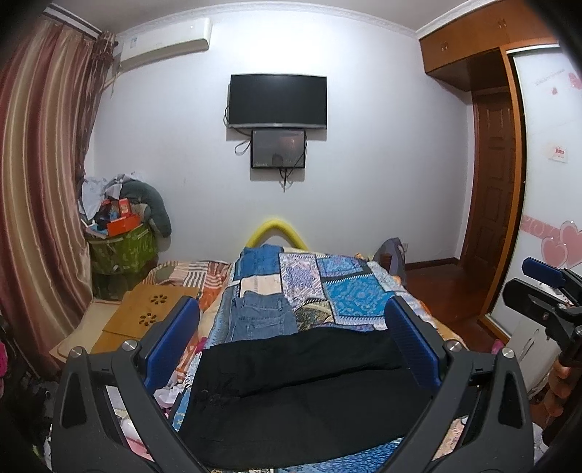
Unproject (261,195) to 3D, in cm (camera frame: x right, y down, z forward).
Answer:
(-23.5, -29.8, 168.0)

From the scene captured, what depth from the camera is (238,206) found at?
1.68 metres

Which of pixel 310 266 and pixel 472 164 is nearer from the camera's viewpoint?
pixel 310 266

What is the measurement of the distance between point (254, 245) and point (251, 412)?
1496 mm

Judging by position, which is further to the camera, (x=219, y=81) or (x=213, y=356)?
(x=219, y=81)

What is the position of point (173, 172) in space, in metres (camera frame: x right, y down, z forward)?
(-0.927, -0.484, 1.524)

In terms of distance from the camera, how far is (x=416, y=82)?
1.49 m

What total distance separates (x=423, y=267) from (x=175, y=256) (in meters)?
2.45

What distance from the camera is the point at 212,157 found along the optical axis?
154.0 centimetres

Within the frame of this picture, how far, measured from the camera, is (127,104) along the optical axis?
4.155 ft

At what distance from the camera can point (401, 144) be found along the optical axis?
1671 millimetres

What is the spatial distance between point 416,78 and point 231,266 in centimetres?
222.5

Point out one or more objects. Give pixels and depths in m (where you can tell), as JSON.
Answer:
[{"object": "patchwork bedspread", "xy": [327, 291], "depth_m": 0.846}, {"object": "wooden lap desk", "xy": [145, 316], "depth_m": 0.669}, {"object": "cluttered green bin", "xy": [123, 247], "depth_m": 1.204}, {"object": "wardrobe door", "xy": [545, 182]}]

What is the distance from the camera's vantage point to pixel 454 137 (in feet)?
5.56

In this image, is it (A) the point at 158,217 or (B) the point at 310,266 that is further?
(A) the point at 158,217

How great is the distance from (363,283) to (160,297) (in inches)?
33.09

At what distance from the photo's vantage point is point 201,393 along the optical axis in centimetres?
35.6

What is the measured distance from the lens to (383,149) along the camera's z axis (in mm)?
1668
